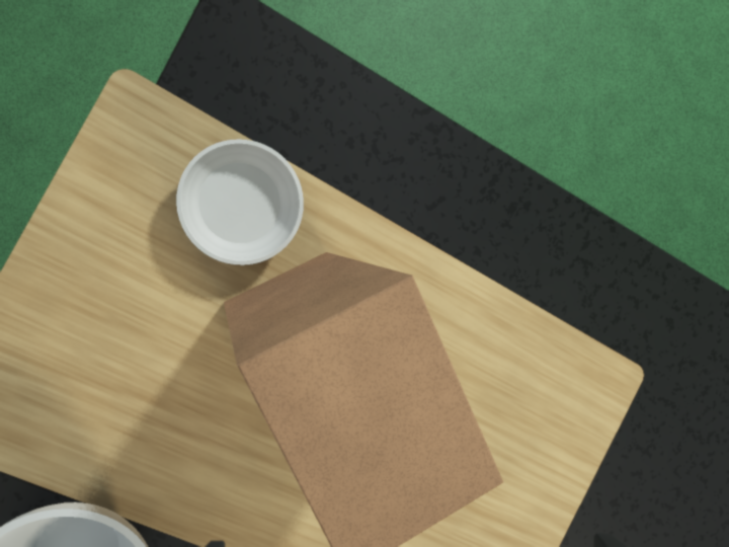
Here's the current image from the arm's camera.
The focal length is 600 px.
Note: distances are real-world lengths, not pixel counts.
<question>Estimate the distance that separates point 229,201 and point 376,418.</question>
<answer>21.3cm.</answer>
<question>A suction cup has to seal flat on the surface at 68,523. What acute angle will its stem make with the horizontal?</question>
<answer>90 deg.</answer>
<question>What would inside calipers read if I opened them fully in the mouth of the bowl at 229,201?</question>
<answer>7.6cm.</answer>
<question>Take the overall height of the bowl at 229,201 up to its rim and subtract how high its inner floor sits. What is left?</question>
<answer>1.6cm.</answer>
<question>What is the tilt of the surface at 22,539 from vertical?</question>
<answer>30 deg.</answer>
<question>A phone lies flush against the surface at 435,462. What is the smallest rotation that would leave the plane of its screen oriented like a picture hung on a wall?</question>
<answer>90 deg.</answer>
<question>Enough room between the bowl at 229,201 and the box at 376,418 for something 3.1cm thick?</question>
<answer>No.</answer>
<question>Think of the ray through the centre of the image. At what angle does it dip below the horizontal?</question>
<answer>75 deg.</answer>
